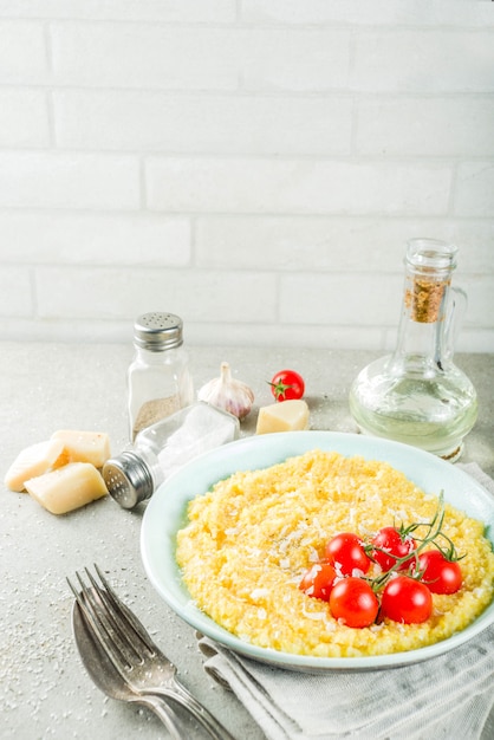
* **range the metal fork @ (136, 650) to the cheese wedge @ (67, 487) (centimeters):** 17.3
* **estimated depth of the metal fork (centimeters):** 71.0
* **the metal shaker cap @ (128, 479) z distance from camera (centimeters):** 84.5
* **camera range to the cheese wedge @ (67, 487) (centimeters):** 85.0
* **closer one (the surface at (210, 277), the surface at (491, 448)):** surface at (491, 448)
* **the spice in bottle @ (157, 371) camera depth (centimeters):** 92.9
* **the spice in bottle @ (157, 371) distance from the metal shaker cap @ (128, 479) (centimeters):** 11.4
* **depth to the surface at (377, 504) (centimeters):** 81.0
